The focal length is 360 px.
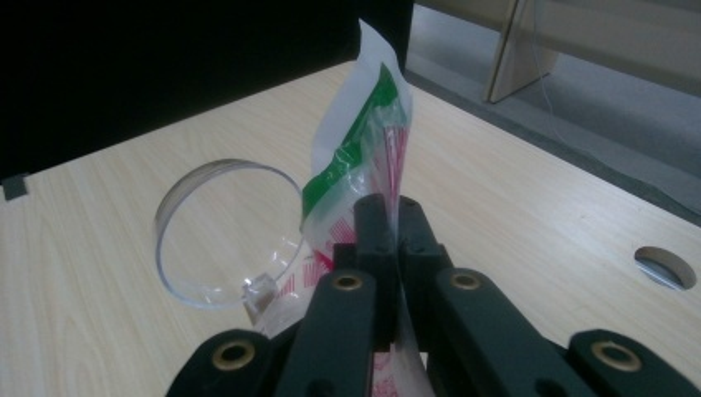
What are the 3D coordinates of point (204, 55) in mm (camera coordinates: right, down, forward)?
(-358, -358, 884)

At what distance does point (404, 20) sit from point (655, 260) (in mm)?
1144

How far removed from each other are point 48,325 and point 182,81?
2.402ft

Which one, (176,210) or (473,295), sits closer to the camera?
(473,295)

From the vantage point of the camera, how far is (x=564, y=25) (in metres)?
1.310

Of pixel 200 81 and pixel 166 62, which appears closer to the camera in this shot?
pixel 166 62

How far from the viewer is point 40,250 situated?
1.146 feet

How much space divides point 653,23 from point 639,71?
0.151 m

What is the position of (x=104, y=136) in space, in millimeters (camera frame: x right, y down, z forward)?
(-583, -151, 851)

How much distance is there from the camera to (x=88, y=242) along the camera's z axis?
1.170ft

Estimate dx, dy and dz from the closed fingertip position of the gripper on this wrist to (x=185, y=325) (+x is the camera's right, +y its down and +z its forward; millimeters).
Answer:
(-144, 95, 183)

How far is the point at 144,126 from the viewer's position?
894mm

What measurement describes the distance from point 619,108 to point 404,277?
6.689ft

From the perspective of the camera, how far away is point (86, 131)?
82.2 cm

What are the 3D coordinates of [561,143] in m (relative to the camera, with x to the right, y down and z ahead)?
(0.873, -0.233, 1.466)

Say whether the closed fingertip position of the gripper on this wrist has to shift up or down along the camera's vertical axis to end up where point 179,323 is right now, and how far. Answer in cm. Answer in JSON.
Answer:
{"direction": "down", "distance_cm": 9.4}

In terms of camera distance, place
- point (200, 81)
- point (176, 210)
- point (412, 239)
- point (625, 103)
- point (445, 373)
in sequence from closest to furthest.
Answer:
point (445, 373) → point (412, 239) → point (176, 210) → point (200, 81) → point (625, 103)

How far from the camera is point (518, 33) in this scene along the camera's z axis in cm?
145.3

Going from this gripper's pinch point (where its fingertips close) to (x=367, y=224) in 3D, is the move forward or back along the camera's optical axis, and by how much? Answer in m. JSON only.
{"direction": "back", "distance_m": 0.019}

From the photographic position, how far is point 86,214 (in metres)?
0.382

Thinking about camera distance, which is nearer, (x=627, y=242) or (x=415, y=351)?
(x=415, y=351)

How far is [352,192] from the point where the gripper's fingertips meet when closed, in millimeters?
23

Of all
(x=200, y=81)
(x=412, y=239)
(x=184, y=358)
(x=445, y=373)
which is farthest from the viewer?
(x=200, y=81)

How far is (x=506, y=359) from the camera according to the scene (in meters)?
0.051

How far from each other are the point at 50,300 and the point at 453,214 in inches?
15.19

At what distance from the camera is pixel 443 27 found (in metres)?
2.279

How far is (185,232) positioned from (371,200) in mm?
302
